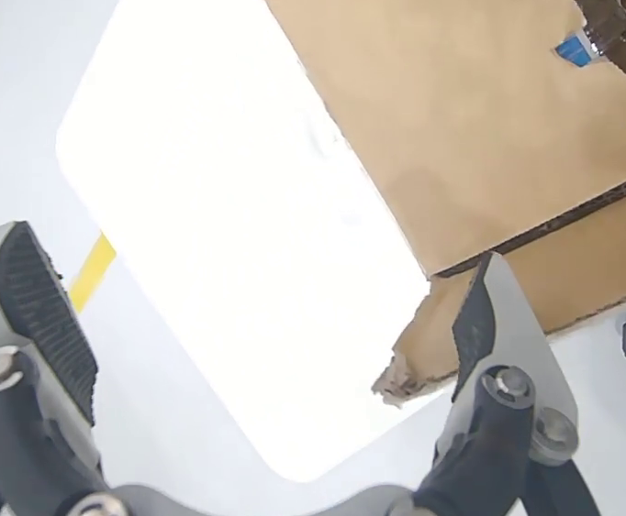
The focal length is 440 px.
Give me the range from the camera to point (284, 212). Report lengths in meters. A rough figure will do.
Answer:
0.46m
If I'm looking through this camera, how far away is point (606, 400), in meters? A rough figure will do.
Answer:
0.90m
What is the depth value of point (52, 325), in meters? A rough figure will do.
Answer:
0.09m
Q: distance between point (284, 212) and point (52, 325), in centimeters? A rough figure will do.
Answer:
37cm
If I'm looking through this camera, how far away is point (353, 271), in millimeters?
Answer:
433mm
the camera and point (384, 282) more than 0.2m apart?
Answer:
yep
